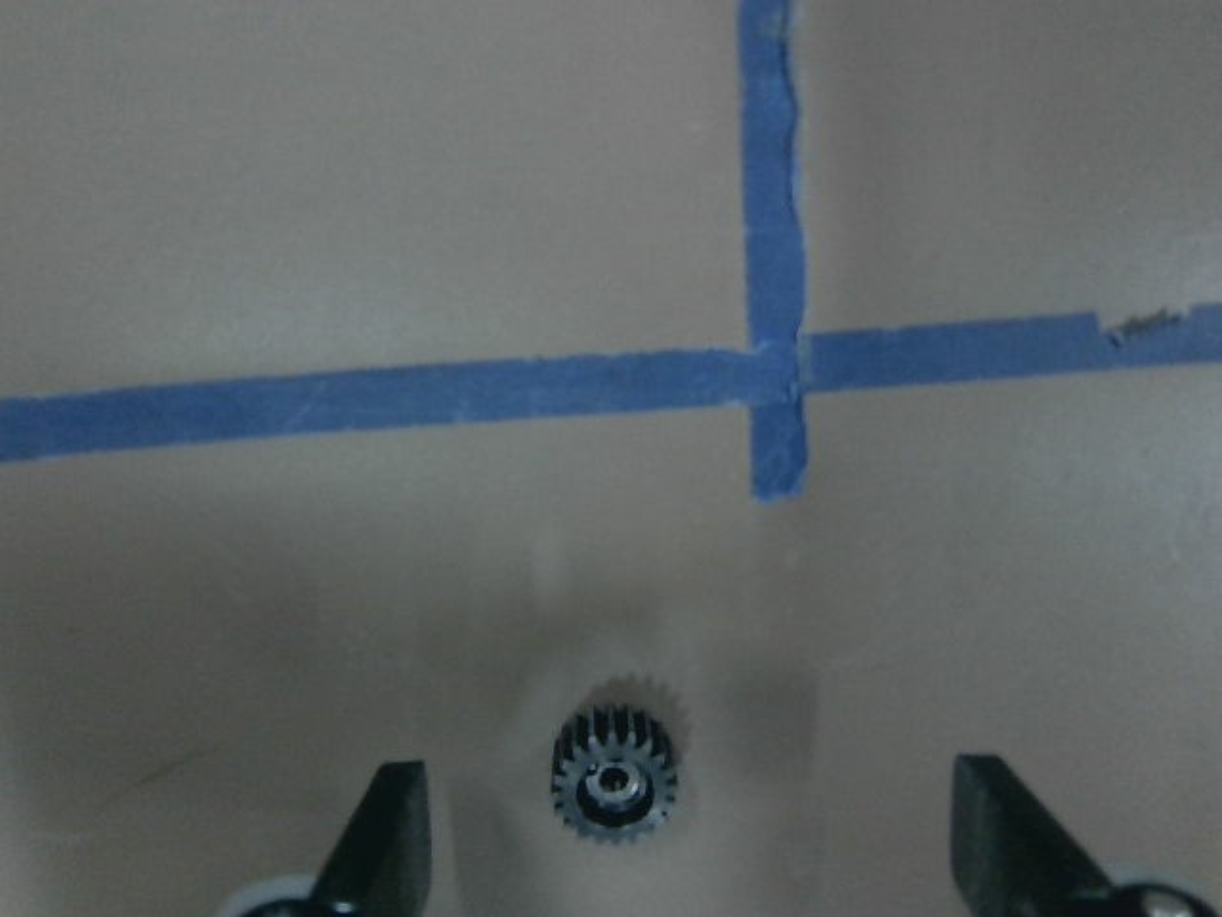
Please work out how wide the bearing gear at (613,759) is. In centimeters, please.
2.2cm
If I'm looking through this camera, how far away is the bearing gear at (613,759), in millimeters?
Maybe 155mm.
